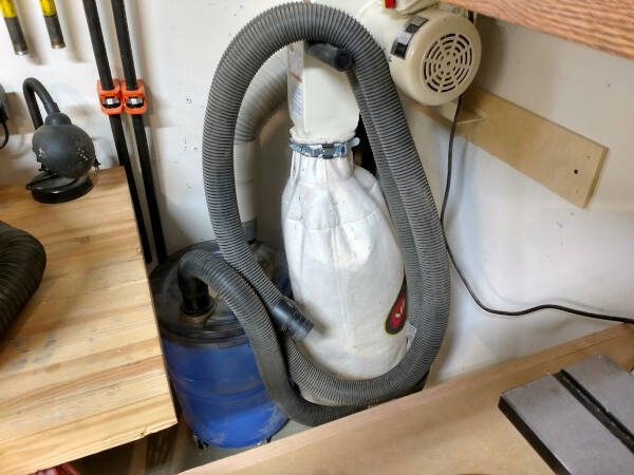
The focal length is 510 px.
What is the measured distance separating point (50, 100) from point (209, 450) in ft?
3.11

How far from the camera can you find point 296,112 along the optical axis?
979mm

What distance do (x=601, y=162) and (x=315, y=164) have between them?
484 millimetres

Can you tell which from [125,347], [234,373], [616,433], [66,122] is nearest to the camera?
[616,433]

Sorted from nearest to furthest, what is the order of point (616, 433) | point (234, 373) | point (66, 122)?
point (616, 433), point (66, 122), point (234, 373)

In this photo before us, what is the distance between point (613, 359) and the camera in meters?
0.73

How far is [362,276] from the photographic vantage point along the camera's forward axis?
3.38 feet

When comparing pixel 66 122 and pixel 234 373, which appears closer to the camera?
pixel 66 122

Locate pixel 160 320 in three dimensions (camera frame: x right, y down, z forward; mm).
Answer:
(-342, 181, 1121)

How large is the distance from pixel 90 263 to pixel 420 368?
72 centimetres

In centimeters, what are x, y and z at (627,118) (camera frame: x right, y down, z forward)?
(43, -16, 71)

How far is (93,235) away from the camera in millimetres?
935

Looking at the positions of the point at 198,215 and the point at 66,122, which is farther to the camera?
the point at 198,215

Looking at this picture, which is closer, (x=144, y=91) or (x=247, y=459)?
(x=247, y=459)

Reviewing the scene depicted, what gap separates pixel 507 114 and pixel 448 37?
0.19 meters

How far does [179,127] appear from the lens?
1212 millimetres

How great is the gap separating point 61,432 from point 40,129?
0.59 metres

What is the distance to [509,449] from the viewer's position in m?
0.62

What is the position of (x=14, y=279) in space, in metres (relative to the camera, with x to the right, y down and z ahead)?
(-0.43, 0.06, 0.73)

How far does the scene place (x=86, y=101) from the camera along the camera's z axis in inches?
43.8

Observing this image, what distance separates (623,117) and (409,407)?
497 millimetres

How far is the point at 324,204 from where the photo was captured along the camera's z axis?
0.99 m

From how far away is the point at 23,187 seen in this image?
1.09 metres
